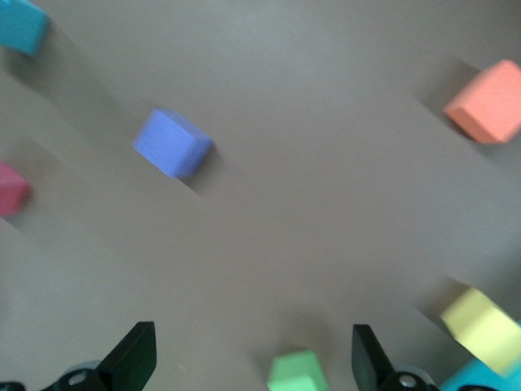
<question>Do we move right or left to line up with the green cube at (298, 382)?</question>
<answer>right</answer>
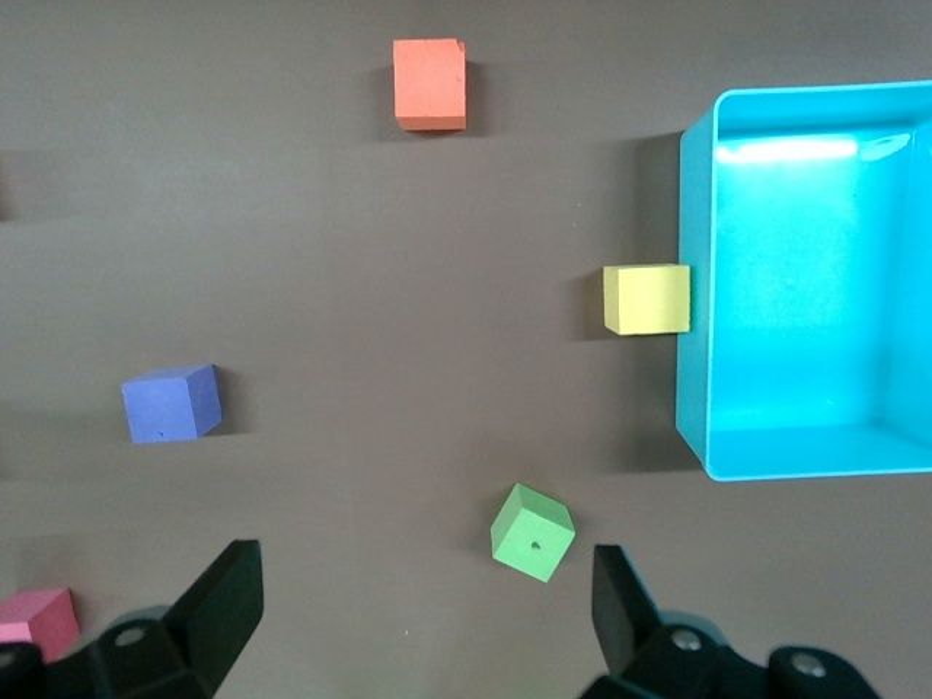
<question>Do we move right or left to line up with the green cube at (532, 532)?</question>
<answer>right</answer>
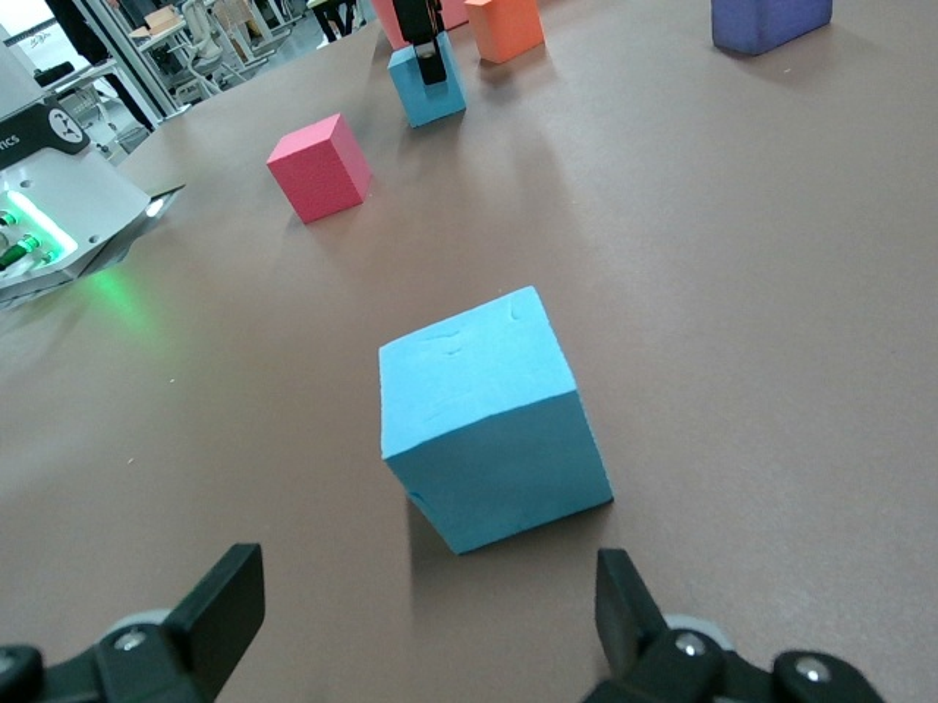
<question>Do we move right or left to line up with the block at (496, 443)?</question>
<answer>right</answer>
